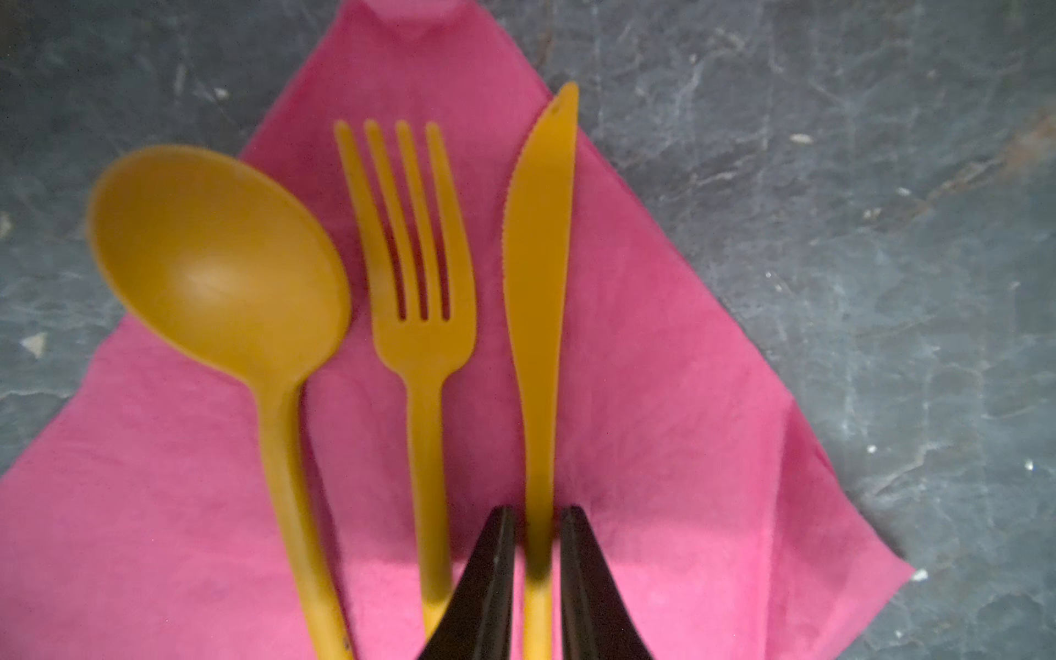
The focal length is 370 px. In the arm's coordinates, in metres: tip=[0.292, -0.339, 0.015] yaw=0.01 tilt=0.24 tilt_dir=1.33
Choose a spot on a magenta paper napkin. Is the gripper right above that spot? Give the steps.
Magenta paper napkin: at (658, 400)
Where the gripper would land: (531, 533)
Error right in the image: about 0.030 m
Error up in the image: about 0.033 m
Image right, in the arm's axes = (cos(yaw), sin(yaw)) = (cos(0.01), sin(0.01)) = (1.000, 0.010)
Image up, in the arm's axes = (-sin(yaw), cos(yaw)) = (-0.010, 1.000)
Move = error right * image right + error up * image up = 0.030 * (1.000, 0.010) + 0.033 * (-0.010, 1.000) = (0.030, 0.033) m
Goal = tip + move = (0.292, -0.339) + (0.030, 0.033) = (0.322, -0.306) m
Length of the move = sqrt(0.030^2 + 0.033^2) = 0.045 m
Lined up (within 0.02 m)? 0.045 >= 0.02, so no
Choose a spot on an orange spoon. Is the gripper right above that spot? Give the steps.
Orange spoon: at (218, 257)
Where the gripper would land: (531, 533)
Error right in the image: about -0.058 m
Error up in the image: about 0.066 m
Image right, in the arm's axes = (cos(yaw), sin(yaw)) = (cos(0.01), sin(0.01)) = (1.000, 0.010)
Image up, in the arm's axes = (-sin(yaw), cos(yaw)) = (-0.010, 1.000)
Move = error right * image right + error up * image up = -0.058 * (1.000, 0.010) + 0.066 * (-0.010, 1.000) = (-0.059, 0.065) m
Goal = tip + move = (0.292, -0.339) + (-0.059, 0.065) = (0.233, -0.274) m
Length of the move = sqrt((-0.059)^2 + 0.065^2) = 0.088 m
Lined up (within 0.02 m)? 0.088 >= 0.02, so no
